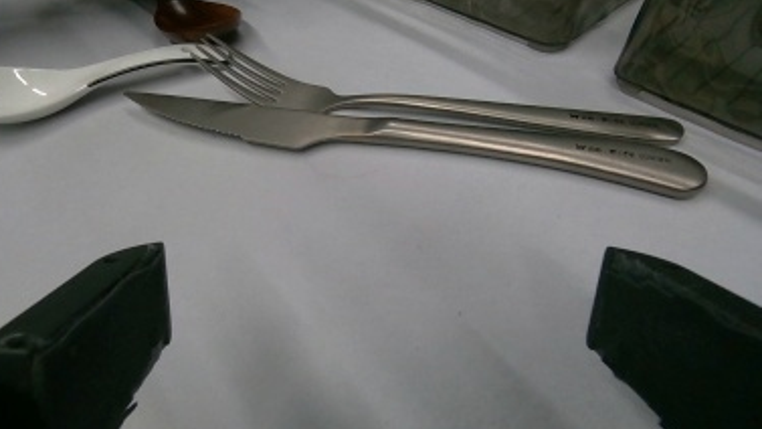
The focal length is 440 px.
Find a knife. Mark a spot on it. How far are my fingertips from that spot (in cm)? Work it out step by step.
Where the fingertips would meet: at (367, 250), depth ≈ 11.2 cm
Knife: at (655, 168), depth ≈ 14.2 cm
Forward = object depth - fingertip depth = 14.2 - 11.2 = 3.0 cm
Right of the fingertips ≈ 9.6 cm
Down from the fingertips ≈ -2.5 cm
Distance = √(forward² + right² + down²) = √(3.0² + 9.6² + (-2.5)²) = 10.4 cm
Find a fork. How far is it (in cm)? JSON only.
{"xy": [263, 86], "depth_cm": 20.1}
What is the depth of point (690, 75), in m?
0.15
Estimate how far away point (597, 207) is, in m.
0.14
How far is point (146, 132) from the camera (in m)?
0.20
